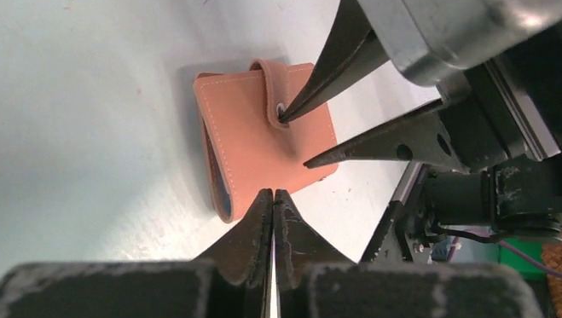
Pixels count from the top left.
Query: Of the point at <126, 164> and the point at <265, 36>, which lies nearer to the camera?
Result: The point at <126, 164>.
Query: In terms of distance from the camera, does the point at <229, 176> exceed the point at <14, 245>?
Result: Yes.
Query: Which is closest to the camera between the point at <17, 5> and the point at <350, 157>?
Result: The point at <17, 5>.
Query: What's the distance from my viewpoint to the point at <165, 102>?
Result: About 17.6 cm.
